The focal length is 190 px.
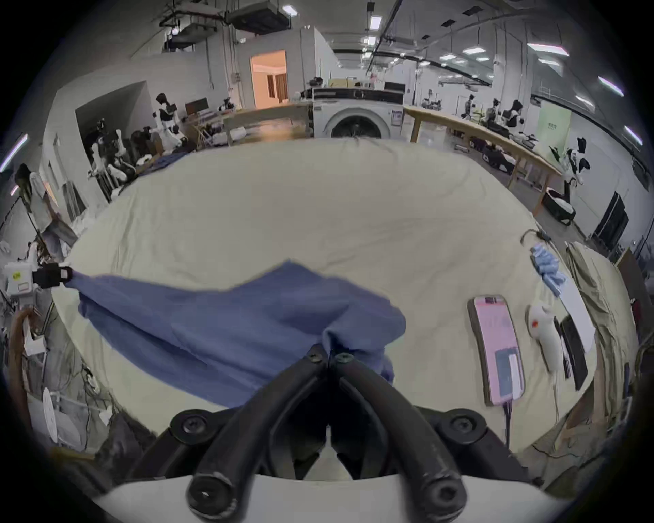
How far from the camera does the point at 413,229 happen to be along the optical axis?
0.336 meters

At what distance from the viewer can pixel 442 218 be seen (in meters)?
0.362

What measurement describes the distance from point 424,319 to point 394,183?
366 mm

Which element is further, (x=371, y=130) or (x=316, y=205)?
(x=371, y=130)

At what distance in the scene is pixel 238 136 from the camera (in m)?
3.024

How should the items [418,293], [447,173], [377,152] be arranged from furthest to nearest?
[377,152]
[447,173]
[418,293]

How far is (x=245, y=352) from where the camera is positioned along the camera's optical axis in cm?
18.8

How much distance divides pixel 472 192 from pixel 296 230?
537mm

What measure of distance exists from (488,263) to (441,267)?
0.389ft

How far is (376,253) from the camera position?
29.9cm

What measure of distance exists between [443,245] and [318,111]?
1.222m

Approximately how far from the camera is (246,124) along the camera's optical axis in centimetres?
122.6

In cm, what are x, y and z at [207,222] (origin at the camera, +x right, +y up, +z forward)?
(-26.3, 8.6, 37.0)

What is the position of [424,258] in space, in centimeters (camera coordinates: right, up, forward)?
(15.8, 0.5, 28.9)

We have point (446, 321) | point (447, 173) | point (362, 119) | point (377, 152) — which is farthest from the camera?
point (362, 119)

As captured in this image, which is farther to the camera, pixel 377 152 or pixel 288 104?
pixel 288 104

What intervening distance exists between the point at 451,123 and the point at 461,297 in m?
1.307

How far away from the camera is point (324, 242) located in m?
0.315

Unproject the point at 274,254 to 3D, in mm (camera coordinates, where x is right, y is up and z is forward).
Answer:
(-83, 11, 300)

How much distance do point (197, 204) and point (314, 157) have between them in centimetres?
40.1

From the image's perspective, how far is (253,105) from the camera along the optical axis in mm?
4534

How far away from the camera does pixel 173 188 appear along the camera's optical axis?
533 mm

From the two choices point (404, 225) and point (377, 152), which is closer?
point (404, 225)
